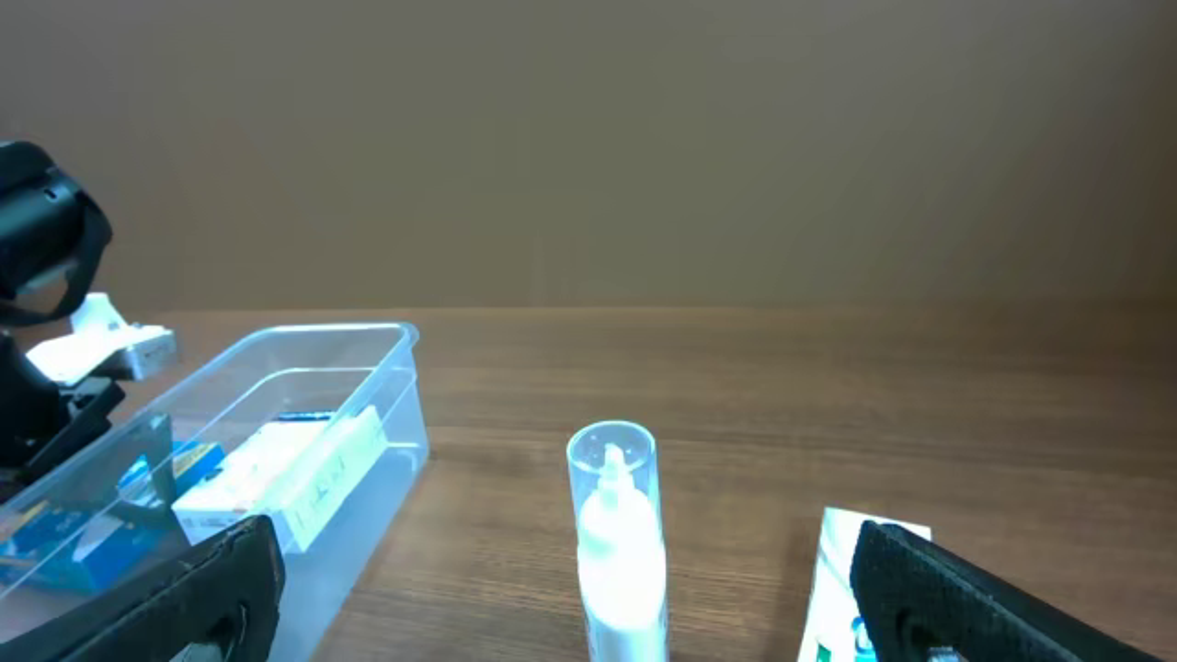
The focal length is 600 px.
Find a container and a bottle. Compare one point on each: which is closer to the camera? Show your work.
Container: at (328, 370), depth ~ 42.0 cm
Bottle: at (611, 447), depth ~ 19.4 cm
Depths: 19.4 < 42.0
Closer to the camera: bottle
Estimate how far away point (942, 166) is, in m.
0.500
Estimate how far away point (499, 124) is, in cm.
56.5
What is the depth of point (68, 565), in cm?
28.3
